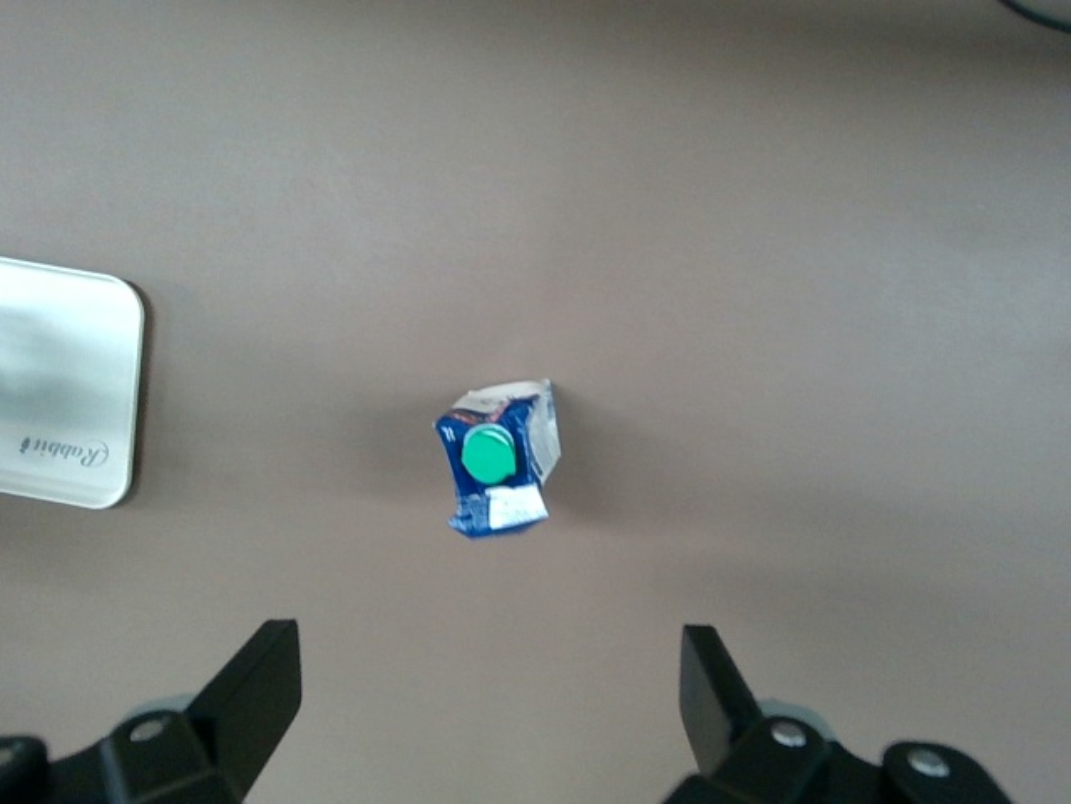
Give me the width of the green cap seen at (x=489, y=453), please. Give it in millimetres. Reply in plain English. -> In reality, the green cap seen at (x=489, y=453) is 33 millimeters wide.
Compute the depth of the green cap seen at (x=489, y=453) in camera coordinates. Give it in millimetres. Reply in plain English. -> The camera is separated from the green cap seen at (x=489, y=453) by 402 millimeters.
